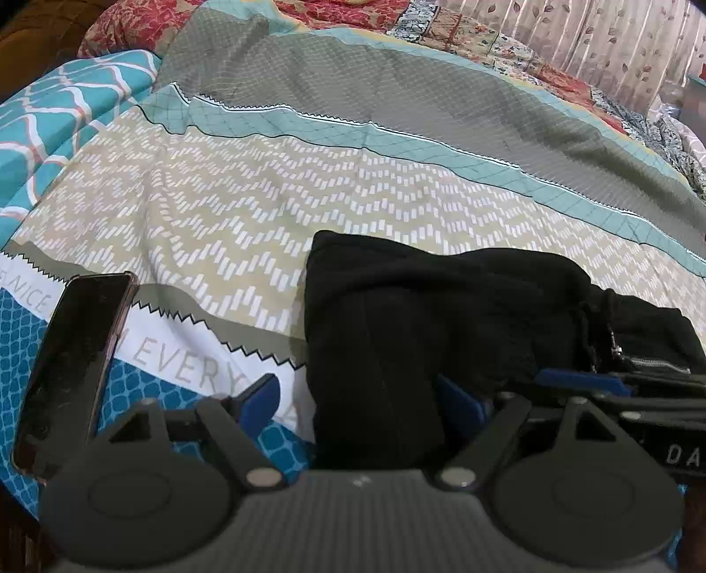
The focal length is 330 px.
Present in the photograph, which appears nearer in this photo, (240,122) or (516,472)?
(516,472)

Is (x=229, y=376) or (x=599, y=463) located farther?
(x=229, y=376)

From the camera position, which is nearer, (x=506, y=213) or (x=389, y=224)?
(x=389, y=224)

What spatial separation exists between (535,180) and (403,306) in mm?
399

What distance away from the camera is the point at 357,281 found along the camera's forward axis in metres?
0.160

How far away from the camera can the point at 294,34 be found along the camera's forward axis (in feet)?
1.508

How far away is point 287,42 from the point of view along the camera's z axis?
45.6cm

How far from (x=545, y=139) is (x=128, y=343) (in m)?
0.679

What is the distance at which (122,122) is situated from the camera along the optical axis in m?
0.325

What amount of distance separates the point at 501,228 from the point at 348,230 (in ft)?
0.526

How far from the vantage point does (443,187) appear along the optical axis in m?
0.337

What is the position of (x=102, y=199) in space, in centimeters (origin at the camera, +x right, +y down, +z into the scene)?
(-27.6, -11.2, 25.9)

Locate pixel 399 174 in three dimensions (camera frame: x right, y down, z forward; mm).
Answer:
(41, -141, 341)

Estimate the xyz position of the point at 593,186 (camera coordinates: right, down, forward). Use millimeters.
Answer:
(415, -212, 459)

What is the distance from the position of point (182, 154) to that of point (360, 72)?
33.9cm

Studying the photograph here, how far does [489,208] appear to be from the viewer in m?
0.332

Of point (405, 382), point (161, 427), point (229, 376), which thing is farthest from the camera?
point (229, 376)

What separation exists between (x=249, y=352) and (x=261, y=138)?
30.3cm

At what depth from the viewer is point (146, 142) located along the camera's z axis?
13.23 inches

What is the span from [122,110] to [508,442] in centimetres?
58.2

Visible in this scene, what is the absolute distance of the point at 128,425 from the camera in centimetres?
7.1

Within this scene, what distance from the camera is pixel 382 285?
6.23 inches

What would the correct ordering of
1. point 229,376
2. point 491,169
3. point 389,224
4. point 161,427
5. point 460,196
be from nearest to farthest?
point 161,427 < point 229,376 < point 389,224 < point 460,196 < point 491,169
